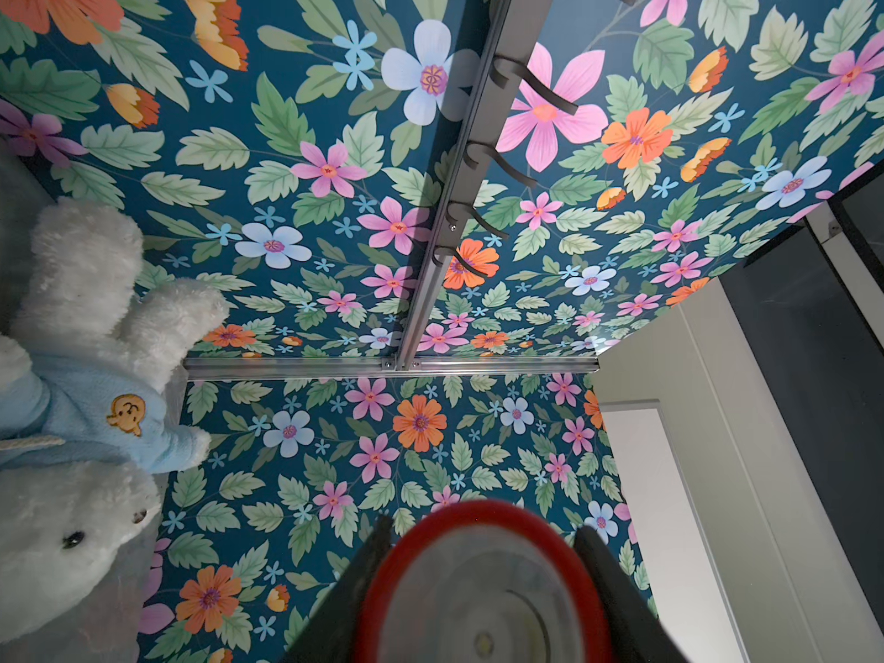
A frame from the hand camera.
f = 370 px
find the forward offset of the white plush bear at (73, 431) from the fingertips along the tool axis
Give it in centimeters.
15.5

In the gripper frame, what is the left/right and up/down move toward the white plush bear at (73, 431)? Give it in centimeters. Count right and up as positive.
(-31.2, -9.9)

